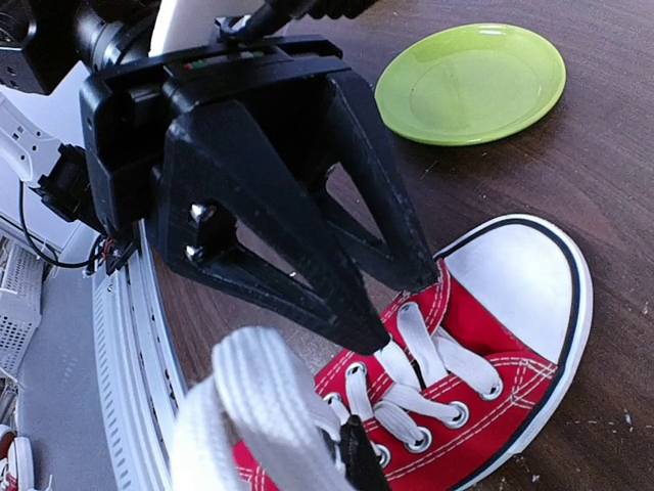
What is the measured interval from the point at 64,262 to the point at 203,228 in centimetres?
66.6

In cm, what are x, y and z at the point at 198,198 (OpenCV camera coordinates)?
(-3.4, -1.1, 8.3)

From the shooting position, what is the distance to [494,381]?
106 millimetres

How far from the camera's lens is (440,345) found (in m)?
0.123

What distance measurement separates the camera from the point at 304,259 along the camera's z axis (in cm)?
8.5

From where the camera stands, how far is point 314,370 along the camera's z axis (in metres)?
0.195

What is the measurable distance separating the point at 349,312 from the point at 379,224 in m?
0.036

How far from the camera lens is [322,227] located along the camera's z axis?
86mm

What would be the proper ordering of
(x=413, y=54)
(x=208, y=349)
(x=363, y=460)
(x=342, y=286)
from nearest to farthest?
(x=363, y=460), (x=342, y=286), (x=208, y=349), (x=413, y=54)

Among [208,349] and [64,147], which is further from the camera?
[64,147]

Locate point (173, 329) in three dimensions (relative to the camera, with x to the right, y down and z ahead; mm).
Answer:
(-141, 77, 280)

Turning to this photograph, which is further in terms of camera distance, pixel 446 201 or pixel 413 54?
pixel 413 54

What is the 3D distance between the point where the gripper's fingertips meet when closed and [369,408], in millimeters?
29

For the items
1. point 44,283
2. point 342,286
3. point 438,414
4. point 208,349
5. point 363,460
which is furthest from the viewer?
point 44,283

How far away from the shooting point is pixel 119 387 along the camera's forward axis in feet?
0.918

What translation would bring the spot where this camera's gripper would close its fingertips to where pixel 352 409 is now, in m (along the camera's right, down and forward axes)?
(0.006, 0.008, 0.029)

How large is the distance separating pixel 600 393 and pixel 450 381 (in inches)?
3.18

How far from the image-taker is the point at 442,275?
0.454 ft

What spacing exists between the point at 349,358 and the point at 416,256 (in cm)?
5.6

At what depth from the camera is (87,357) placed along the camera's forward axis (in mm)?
337

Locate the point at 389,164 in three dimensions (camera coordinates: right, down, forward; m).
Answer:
(0.019, -0.026, 0.111)

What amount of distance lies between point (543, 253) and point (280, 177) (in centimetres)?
10.3

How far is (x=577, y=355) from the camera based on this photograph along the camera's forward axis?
10.0 centimetres

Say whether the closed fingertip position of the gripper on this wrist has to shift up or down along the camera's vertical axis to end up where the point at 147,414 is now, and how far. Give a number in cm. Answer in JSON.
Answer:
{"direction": "down", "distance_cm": 9.3}

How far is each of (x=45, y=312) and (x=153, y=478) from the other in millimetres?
513

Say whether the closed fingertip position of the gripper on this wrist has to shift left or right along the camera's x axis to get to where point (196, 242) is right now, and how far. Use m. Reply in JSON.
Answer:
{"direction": "left", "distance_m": 0.042}

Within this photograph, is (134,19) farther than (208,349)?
No
